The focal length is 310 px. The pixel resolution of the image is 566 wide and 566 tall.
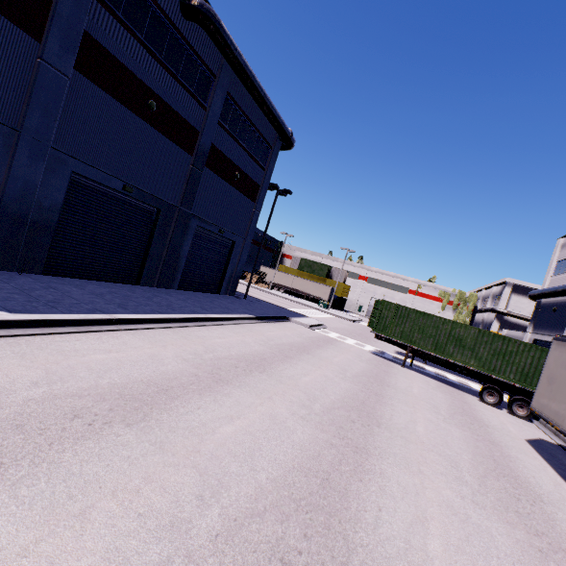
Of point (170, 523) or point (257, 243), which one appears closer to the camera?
point (170, 523)

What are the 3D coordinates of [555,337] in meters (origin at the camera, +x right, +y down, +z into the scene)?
(9.62, 1.94, 10.73)

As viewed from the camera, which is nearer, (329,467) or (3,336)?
(329,467)

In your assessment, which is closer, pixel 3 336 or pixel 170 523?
pixel 170 523

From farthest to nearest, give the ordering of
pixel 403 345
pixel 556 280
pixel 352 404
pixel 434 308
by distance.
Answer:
pixel 434 308, pixel 556 280, pixel 403 345, pixel 352 404

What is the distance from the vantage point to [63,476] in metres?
3.73

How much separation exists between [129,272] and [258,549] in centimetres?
1593

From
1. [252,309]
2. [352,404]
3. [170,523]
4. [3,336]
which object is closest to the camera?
[170,523]

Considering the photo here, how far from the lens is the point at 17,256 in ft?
37.9

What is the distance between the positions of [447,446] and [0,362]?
1062 cm

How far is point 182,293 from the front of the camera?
62.2ft

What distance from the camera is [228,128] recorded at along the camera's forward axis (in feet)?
65.7

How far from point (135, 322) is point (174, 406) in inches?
212

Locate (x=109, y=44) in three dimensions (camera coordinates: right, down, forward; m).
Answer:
(-6.94, -9.50, 12.49)

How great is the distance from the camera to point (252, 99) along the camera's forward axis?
21356mm

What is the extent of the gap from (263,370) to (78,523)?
700cm

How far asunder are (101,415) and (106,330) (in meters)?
4.60

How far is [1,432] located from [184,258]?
53.7 feet

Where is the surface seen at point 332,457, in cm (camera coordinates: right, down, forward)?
(97, 346, 600)

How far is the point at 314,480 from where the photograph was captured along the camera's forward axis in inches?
201

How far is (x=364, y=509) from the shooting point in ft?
15.7

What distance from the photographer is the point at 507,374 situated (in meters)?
15.5

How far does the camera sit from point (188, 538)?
3.41 metres
